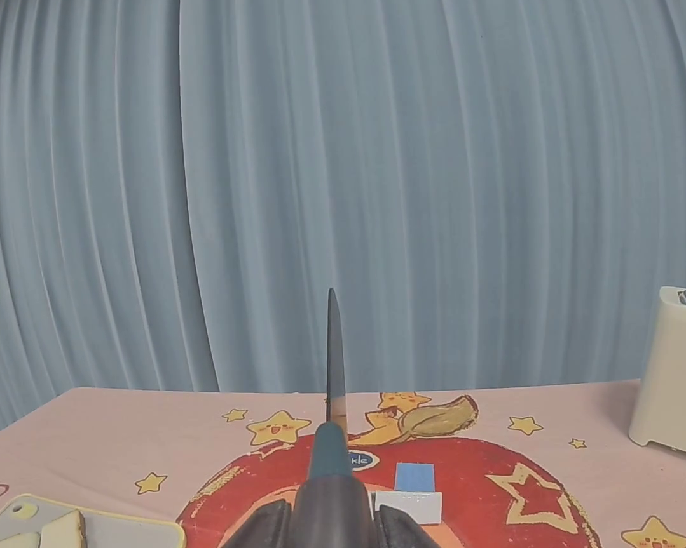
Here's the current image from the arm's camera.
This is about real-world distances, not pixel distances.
pixel [599, 465] to pixel [444, 456] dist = 16 cm
measured depth of pixel [444, 456] = 30 cm
viewer distance to pixel [81, 153] = 103 cm
further back: pixel [265, 58] or pixel [599, 465] = pixel [265, 58]
which farther pixel [307, 83] or pixel [533, 434] = pixel [307, 83]
pixel [394, 367] depth (from camera) = 94 cm
distance between pixel [307, 83] and pixel [81, 153] = 88 cm
3D distance between pixel [265, 58] and pixel [394, 367] = 101 cm
